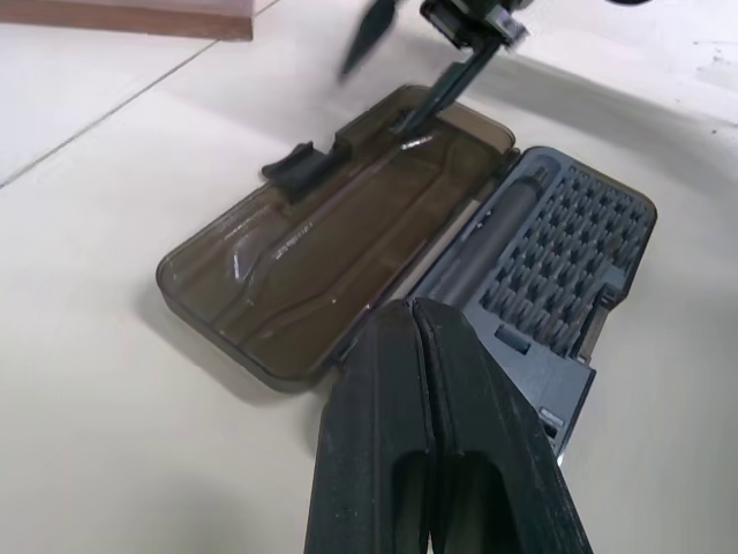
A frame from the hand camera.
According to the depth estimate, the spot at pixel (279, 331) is 17.8 cm from the camera.
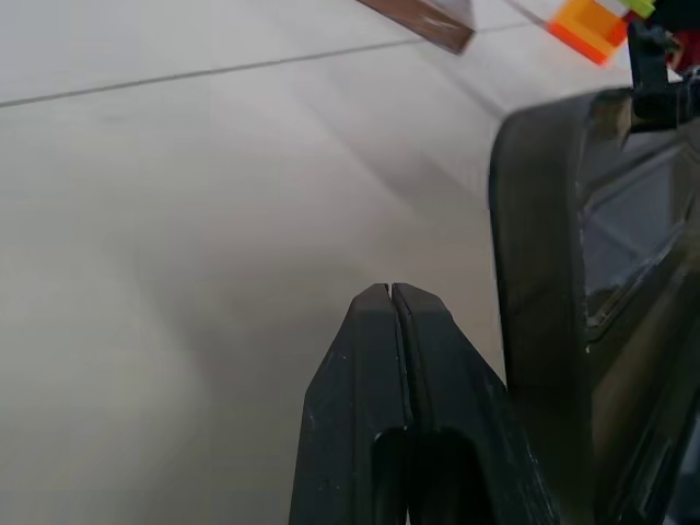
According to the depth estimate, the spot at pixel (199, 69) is 15.0 cm from the camera.
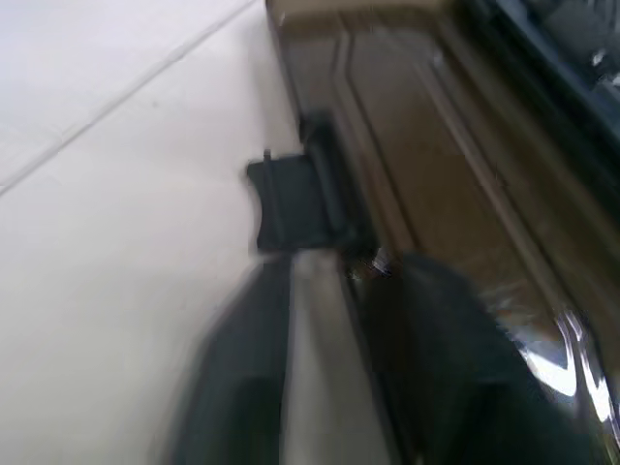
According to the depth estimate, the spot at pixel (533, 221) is 10.8 cm from the camera.
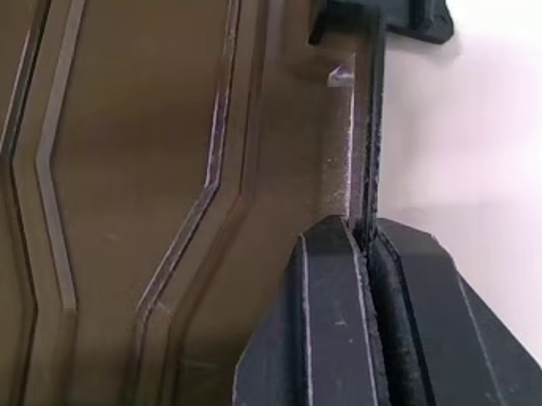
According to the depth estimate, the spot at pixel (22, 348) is 9.5 cm from the camera.
